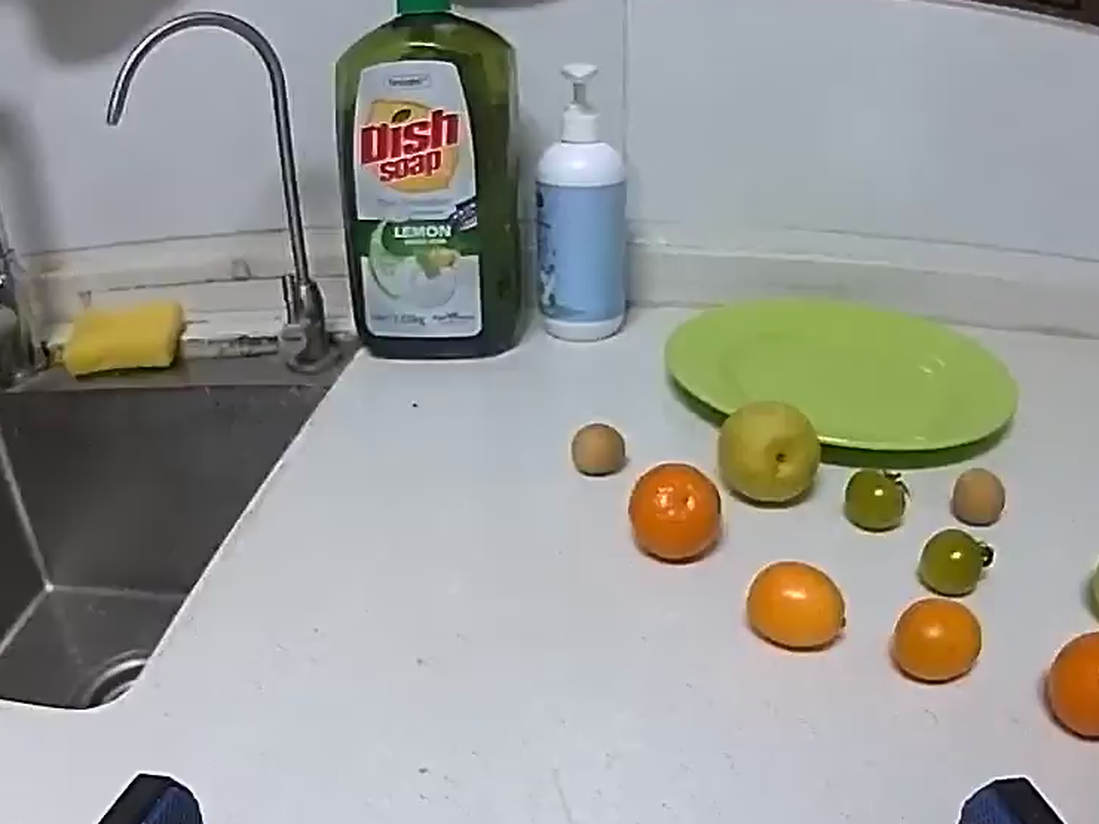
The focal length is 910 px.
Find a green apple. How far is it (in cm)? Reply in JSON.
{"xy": [768, 450], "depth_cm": 42.0}
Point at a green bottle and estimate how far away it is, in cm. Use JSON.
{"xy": [429, 82], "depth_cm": 49.1}
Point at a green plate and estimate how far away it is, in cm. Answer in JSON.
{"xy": [884, 383], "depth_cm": 55.6}
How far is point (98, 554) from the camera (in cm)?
70.5
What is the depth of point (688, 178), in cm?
63.9
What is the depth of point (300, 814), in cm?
28.5
